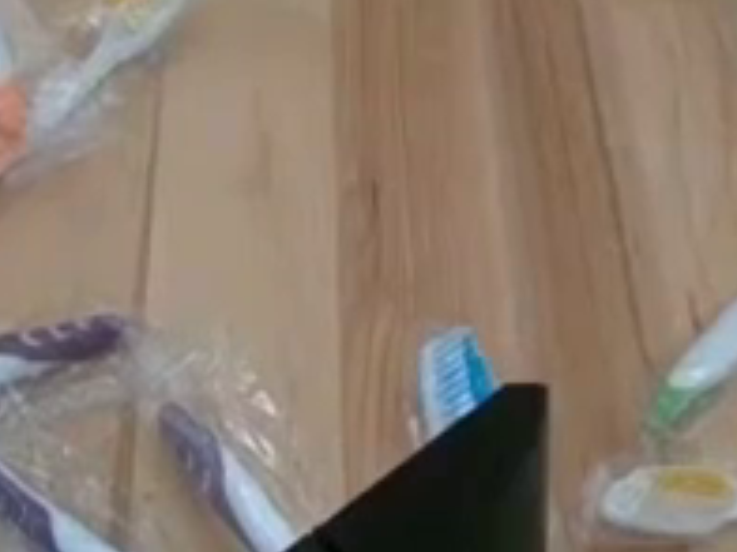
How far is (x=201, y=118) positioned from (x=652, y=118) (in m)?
0.127

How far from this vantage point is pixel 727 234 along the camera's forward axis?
1.080ft

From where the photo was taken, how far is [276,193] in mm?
311

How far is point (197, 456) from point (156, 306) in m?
0.039

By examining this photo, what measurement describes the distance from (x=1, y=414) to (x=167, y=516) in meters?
0.040

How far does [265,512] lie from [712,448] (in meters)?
0.110

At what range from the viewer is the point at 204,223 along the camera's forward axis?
30.2 centimetres

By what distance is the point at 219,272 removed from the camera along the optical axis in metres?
0.296

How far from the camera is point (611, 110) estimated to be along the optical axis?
34.7cm

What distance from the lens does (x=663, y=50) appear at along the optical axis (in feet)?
1.198

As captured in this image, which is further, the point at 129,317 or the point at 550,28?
the point at 550,28

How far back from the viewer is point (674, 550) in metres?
0.275

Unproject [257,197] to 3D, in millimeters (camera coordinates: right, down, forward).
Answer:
(-26, -20, 309)

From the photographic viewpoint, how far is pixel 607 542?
0.273m

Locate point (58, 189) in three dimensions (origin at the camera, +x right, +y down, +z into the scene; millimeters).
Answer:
(-70, -20, 301)

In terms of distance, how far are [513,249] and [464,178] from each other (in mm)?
24

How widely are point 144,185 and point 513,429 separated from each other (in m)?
0.224

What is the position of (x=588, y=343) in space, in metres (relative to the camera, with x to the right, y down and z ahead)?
(0.055, 0.017, 0.302)

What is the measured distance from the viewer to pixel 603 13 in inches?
14.50

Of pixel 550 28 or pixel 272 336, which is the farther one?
pixel 550 28
